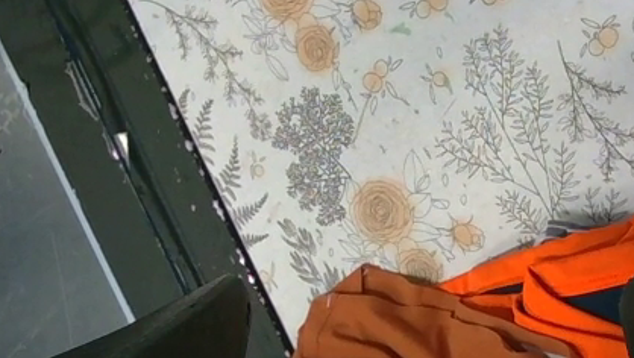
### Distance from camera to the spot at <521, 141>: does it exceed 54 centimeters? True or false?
false

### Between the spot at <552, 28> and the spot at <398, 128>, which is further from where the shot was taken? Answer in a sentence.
That would be the spot at <398, 128>.

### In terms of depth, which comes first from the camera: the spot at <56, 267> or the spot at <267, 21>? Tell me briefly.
The spot at <267, 21>, I think.

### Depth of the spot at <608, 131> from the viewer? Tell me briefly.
Depth: 32.0 centimeters.

